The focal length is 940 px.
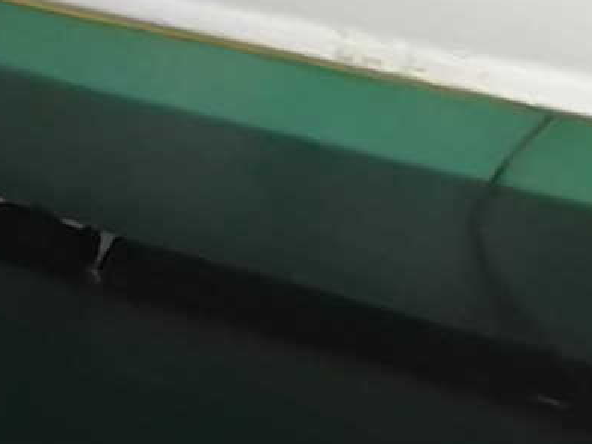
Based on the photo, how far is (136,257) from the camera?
2.163 ft

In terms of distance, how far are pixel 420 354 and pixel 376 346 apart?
1.24 inches

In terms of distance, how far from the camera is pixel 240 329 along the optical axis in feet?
2.13

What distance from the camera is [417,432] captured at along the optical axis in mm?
663

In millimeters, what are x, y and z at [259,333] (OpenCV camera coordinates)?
(-27, 78, 645)

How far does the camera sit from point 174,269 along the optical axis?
66.1 cm

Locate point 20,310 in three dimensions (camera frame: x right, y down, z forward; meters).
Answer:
(-0.197, 0.063, 0.648)

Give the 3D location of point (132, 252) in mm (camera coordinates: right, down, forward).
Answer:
(-117, 23, 659)

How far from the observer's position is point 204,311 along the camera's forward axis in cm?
65.4

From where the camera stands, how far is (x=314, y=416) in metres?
0.65

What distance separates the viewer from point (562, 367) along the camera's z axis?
0.66 meters

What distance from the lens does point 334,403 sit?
0.66 metres

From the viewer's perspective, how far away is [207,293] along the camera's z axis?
656mm
